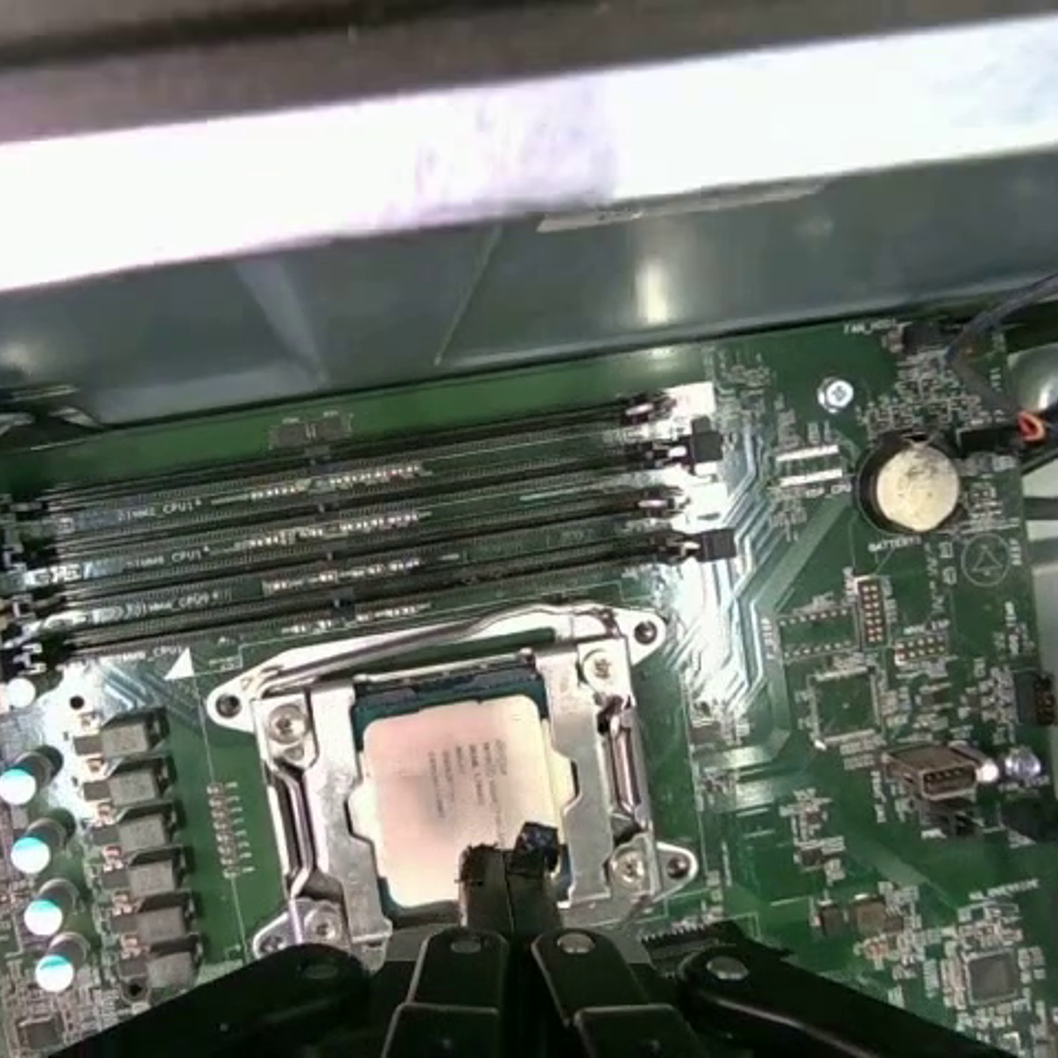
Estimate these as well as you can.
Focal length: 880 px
How far should the jaws open to grab the round coin battery, in centimeters? Reply in plain English. -> Just about 2.4 cm.
What depth would a depth sensor at the camera report for the round coin battery, in centimeters? Reply in plain English. -> 19.8 cm or so.
How far from the camera would you say the cpu is, in centimeters? Reply in plain English. -> Looks like 19.1 cm.
